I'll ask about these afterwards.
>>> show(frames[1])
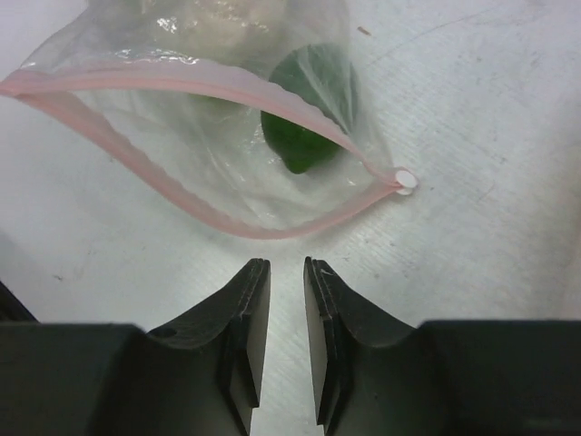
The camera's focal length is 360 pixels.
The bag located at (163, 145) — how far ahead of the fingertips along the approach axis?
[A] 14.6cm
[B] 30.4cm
[A]

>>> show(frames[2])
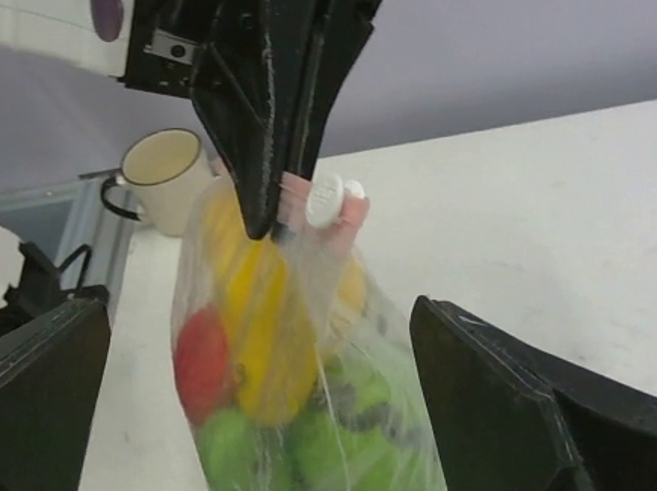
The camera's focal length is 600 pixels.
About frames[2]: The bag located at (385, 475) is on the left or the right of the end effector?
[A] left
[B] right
[B]

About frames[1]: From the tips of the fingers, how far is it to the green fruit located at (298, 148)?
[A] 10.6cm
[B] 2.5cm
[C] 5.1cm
[A]

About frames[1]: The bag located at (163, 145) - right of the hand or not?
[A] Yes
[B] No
[B]

